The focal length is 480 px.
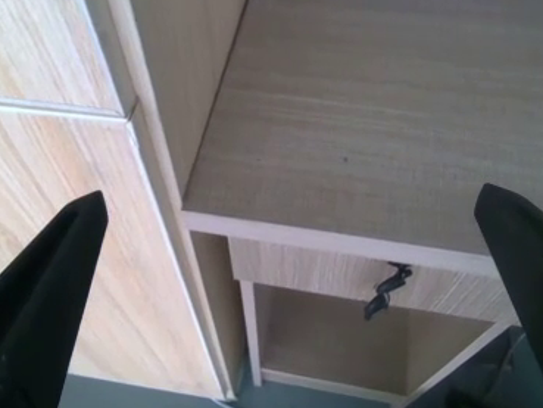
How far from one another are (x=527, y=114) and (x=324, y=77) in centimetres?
18.1

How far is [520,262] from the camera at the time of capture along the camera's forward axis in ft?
0.372

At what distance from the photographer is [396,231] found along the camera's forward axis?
1.217ft

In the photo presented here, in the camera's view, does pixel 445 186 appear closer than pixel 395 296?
Yes

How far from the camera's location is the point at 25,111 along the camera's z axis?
28.2 cm

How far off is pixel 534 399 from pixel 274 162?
91.8 centimetres

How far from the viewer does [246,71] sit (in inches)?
18.24

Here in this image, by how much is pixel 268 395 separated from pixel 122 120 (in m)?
0.856

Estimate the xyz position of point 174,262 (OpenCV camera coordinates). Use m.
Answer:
(-0.087, 0.053, 0.429)

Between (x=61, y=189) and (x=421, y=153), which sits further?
(x=421, y=153)

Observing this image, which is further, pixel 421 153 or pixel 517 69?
pixel 517 69

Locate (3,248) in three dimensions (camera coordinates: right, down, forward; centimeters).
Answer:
(-26.3, 4.3, 45.9)

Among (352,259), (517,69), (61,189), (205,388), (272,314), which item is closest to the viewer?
(61,189)

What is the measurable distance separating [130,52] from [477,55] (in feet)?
1.182

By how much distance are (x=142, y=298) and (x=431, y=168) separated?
324 millimetres

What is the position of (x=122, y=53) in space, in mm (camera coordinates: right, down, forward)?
(-79, -80, 257)

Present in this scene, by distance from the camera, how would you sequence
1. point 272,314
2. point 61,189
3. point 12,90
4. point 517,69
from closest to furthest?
point 12,90, point 61,189, point 517,69, point 272,314

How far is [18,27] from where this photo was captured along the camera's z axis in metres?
0.231

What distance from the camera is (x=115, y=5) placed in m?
0.232

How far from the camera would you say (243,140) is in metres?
0.417

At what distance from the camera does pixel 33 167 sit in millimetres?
331

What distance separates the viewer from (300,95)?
448mm

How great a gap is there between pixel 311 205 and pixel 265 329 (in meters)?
0.601
